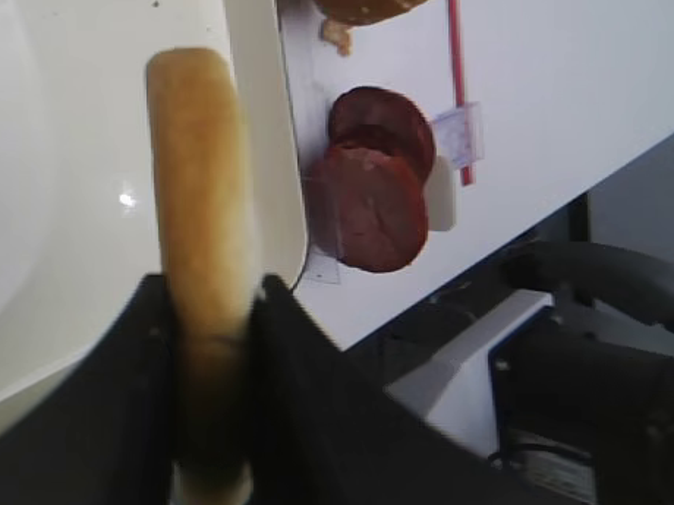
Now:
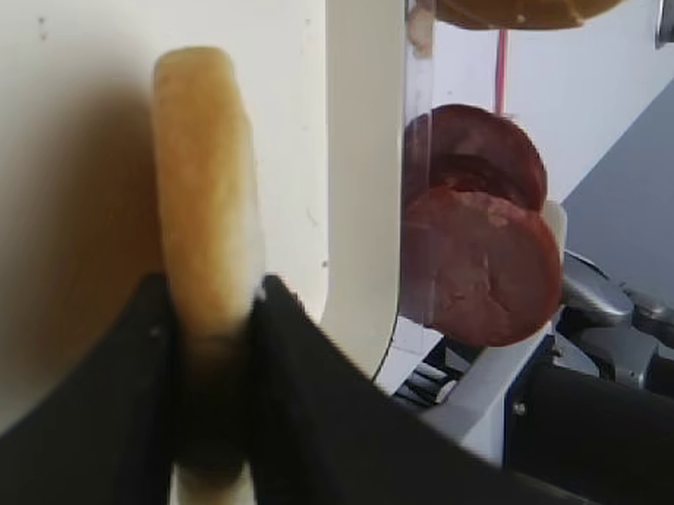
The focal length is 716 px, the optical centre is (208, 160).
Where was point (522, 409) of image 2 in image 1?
[504, 365]
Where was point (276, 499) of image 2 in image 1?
on the gripper
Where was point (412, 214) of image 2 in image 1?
[316, 169]
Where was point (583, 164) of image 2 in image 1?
[611, 157]
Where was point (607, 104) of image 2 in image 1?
[639, 99]
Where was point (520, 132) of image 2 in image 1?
[405, 100]
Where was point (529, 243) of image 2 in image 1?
[394, 181]
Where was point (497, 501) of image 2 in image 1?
on the gripper
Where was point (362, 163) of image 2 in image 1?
[264, 129]
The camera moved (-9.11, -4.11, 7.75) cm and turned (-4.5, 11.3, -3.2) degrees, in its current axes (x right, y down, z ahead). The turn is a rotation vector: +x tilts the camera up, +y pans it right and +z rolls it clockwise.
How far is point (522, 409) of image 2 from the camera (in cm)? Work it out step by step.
Match in image 1: (504, 365)
Lens distortion: small
With the camera's turn undone = (504, 365) rotated by (4.5, -11.3, 3.2) degrees = (336, 307)
Shift in x = 336 − 522 = -186 px
Pixels from centre = 336 − 208 = 128 px
Depth = (focal length × move right − pixels from centre × move ahead) / shift = (716 × (-9.11) − 128 × 7.75) / (-186) = (-6522.76 − 992) / (-186) = -7514.76 / (-186) = 40.4 cm
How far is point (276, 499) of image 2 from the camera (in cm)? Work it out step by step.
Match in image 1: it moves with the camera, so can't triangulate
Depth ≈ 8.4 cm
